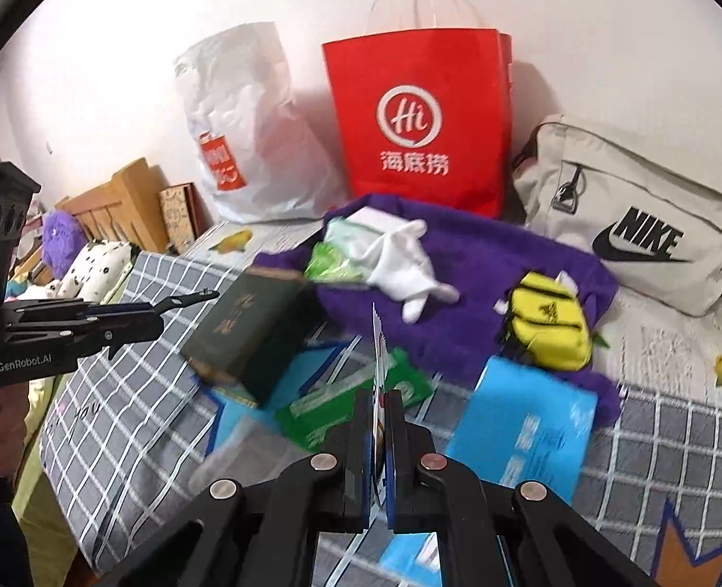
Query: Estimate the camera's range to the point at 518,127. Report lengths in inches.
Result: 15.8in
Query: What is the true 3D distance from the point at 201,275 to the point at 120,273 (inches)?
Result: 36.5in
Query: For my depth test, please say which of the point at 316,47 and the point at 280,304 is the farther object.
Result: the point at 316,47
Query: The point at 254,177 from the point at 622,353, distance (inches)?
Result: 20.3in
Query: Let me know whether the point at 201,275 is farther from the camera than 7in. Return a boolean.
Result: true
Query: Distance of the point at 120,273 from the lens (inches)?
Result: 39.2in
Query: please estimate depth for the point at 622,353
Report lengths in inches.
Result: 9.5in
